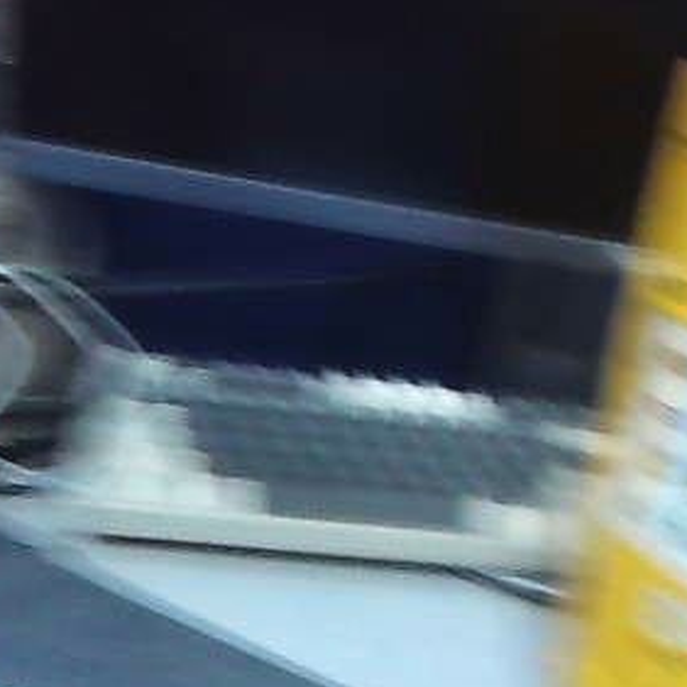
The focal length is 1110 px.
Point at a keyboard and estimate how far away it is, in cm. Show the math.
Pixel: (206, 453)
Endpoints: (68, 440), (579, 486)
Span in the image = sqrt((579 - 68)**2 + (486 - 440)**2) = 513 px
Actual span ~ 27.0 cm
Depth = focal length * actual span / span in the image = 1110 * 27.0 / 513 = 58.4 cm
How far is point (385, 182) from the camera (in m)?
0.514
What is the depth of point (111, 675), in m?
0.424
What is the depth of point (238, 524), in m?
0.535
